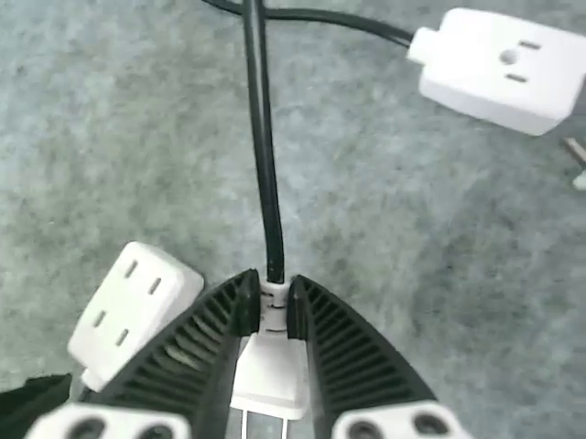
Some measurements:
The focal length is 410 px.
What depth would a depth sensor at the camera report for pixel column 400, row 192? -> 6.2 inches
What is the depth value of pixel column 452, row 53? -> 5.7 inches
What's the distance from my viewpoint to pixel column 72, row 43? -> 7.7 inches
